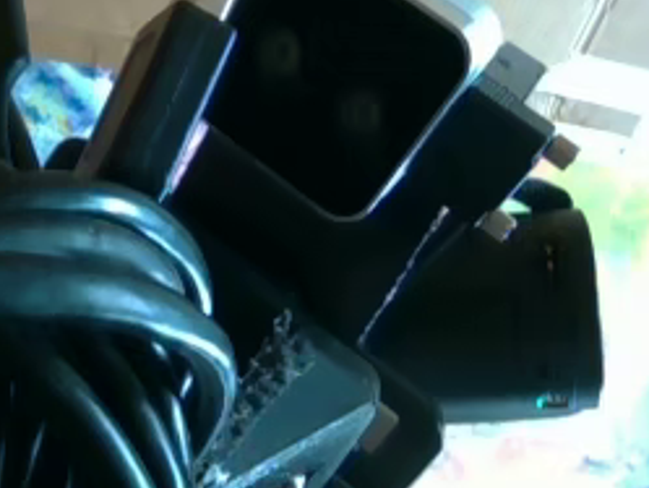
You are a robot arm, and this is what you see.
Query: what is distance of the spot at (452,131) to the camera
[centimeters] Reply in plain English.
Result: The z-distance from the camera to the spot at (452,131) is 15.7 centimeters.
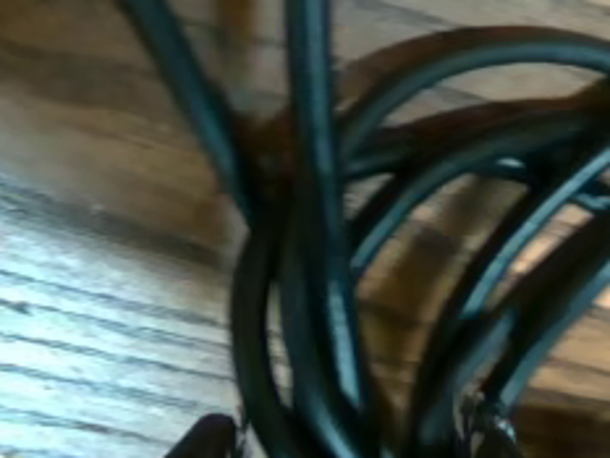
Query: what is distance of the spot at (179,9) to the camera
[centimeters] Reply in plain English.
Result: The z-distance from the camera to the spot at (179,9) is 9.1 centimeters.
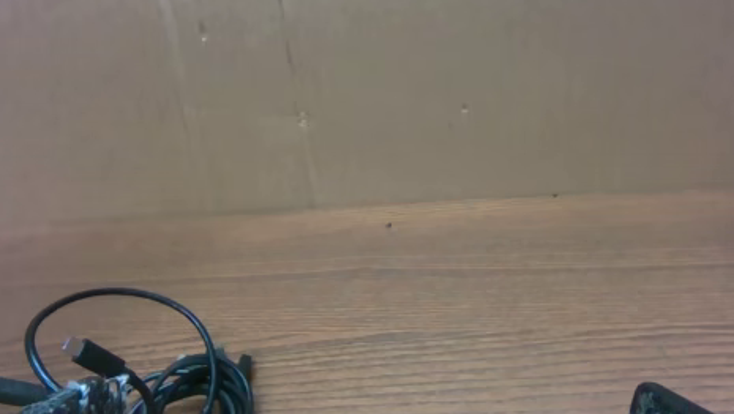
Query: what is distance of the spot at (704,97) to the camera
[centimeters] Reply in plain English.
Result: The z-distance from the camera to the spot at (704,97) is 54.0 centimeters.
